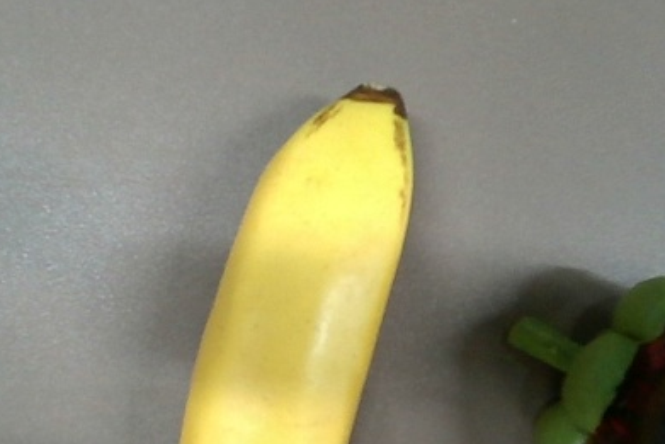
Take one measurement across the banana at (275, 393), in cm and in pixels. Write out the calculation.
Real size ≈ 3.6 cm
Edges: (193, 377), (356, 409)
Size in the image = √((356 − 193)² + (409 − 377)²) = 166 px
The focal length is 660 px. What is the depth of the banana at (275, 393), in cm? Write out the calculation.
Depth = focal length × real size / size in the image = 660 × 3.6 / 166 = 14.3 cm
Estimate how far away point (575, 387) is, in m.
0.146
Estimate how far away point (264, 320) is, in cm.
13.6
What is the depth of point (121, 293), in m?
0.170
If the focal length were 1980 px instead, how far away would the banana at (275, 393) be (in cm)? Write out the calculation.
Depth = focal length × real size / size in the image = 1980 × 3.6 / 166 = 42.9 cm
